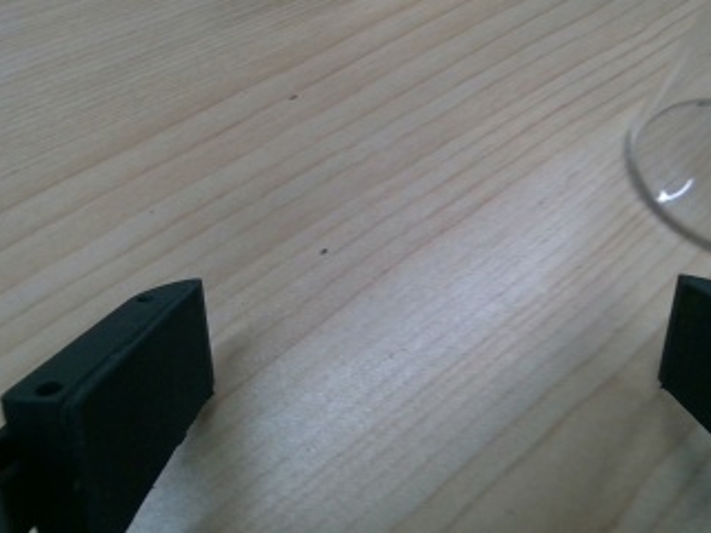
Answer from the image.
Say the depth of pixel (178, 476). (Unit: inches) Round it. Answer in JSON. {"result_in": 4}
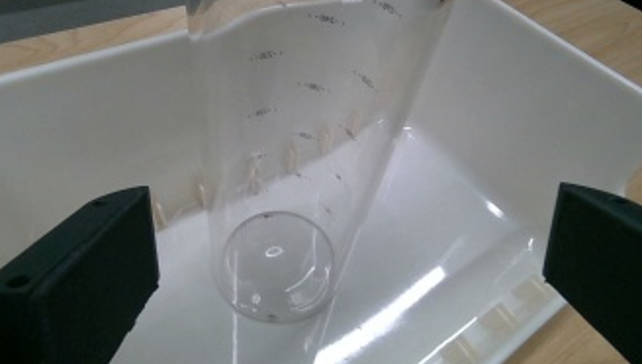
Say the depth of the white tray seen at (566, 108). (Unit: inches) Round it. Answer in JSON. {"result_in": 7}
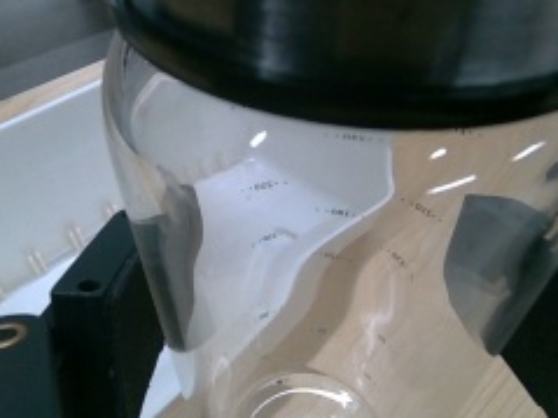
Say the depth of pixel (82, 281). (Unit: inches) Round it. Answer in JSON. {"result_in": 3}
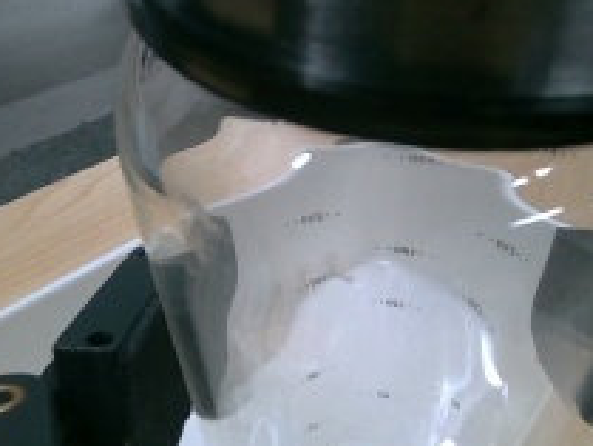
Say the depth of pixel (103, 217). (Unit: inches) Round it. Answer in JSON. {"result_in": 15}
